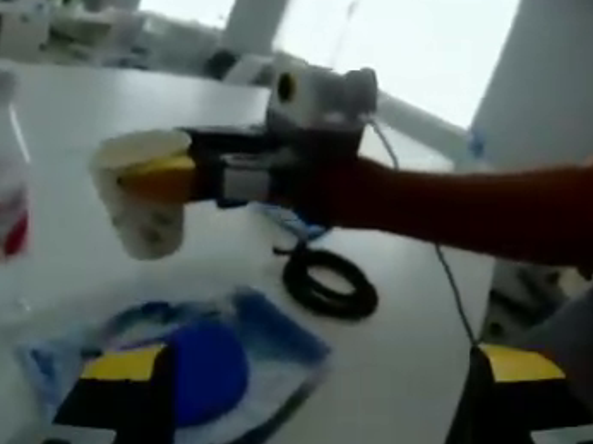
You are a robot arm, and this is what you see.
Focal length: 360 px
the spot at (547, 345)/the spot at (52, 340) closer to camera: the spot at (52, 340)
the spot at (410, 223) distance to camera: 28.4 cm
depth at the spot at (407, 256): 54.6 cm
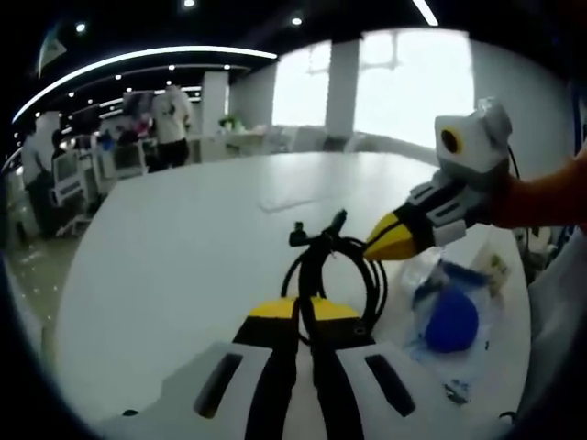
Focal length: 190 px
the spot at (451, 267)/the spot at (168, 197) closer to camera: the spot at (451, 267)
the spot at (381, 86) distance to camera: 220.0 cm
depth at the spot at (328, 49): 258.1 cm
